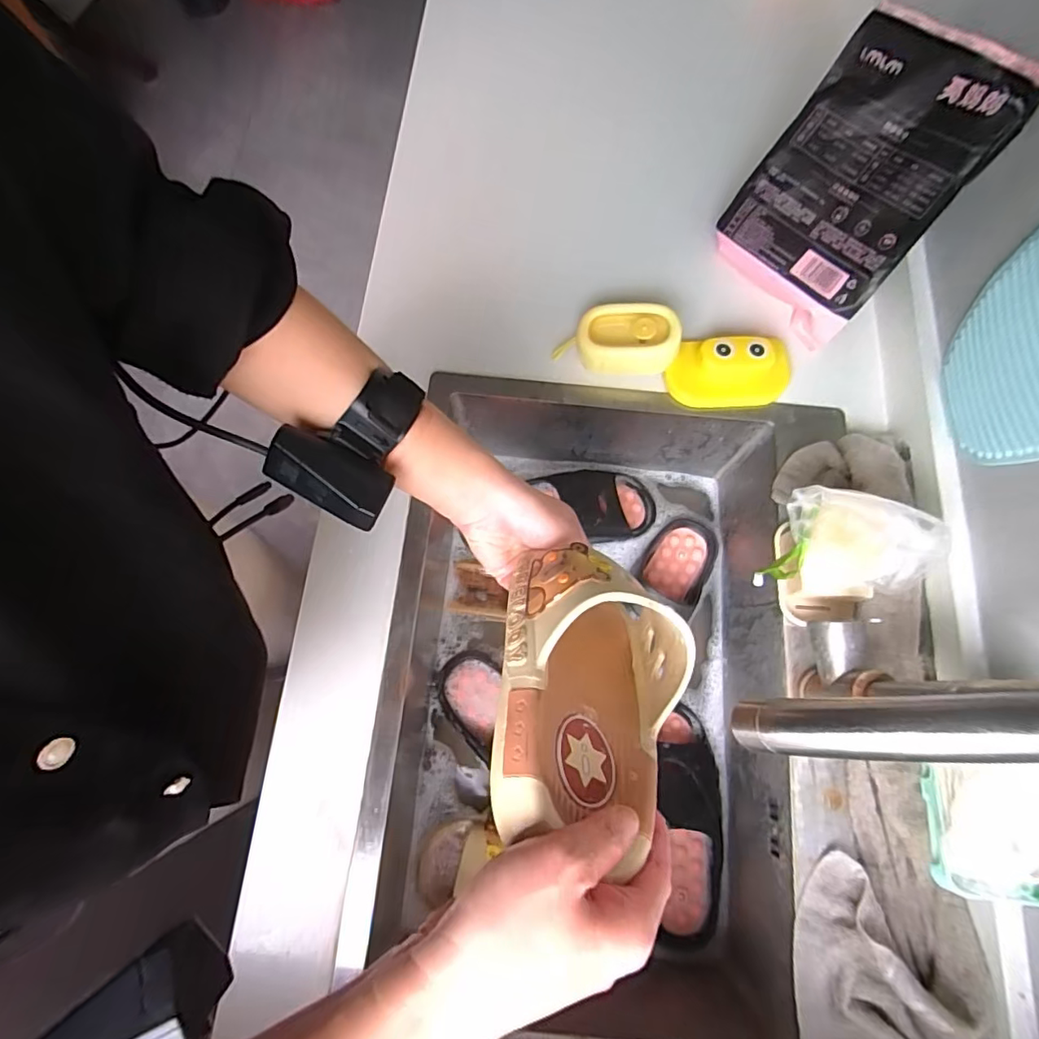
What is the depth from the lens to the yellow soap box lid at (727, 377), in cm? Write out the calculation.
Opposite edges: (663, 375), (792, 369)
True span parallel to the image plane ≈ 13.6 cm
Span in pixels = √((792 − 663)² + (375 − 369)²) = 129 px
Focal length ≈ 550 px
Depth = focal length × true span ÷ span in pixels = 550 × 13.6 ÷ 129 = 58.0 cm
